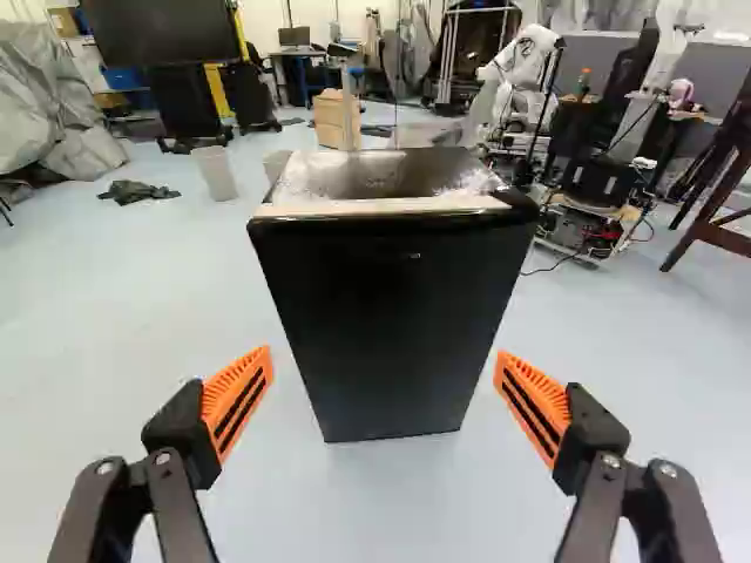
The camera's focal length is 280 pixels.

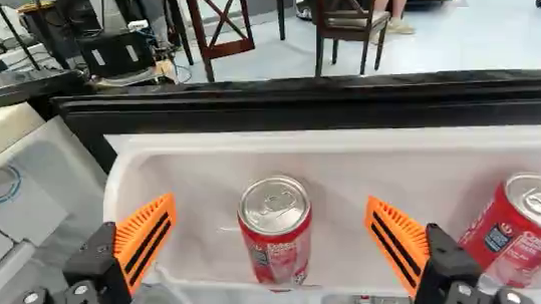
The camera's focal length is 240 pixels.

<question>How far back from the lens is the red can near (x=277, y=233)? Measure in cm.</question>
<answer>16.1 centimeters from the camera.</answer>
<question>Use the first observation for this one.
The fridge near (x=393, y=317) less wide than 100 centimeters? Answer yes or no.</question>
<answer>Yes</answer>
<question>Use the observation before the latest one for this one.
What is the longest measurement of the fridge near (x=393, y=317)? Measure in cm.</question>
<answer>That's around 86.2 centimeters.</answer>
